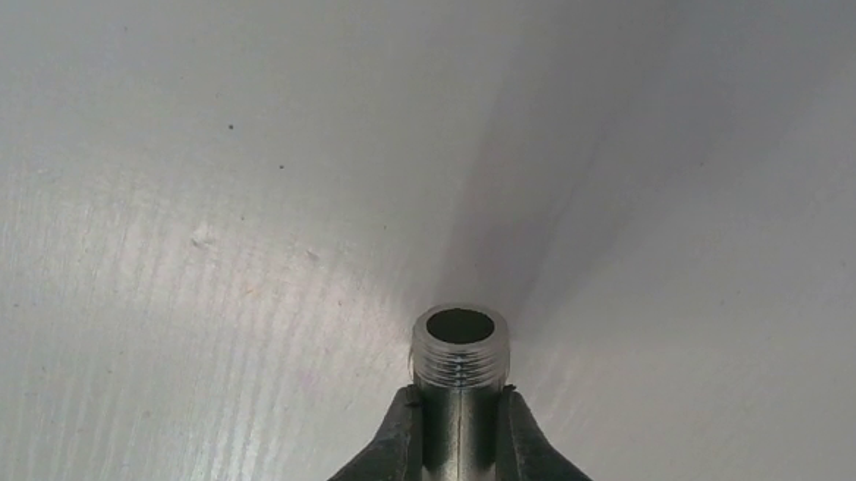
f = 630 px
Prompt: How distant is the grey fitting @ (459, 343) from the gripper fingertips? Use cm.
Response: Estimated at 3.0 cm.

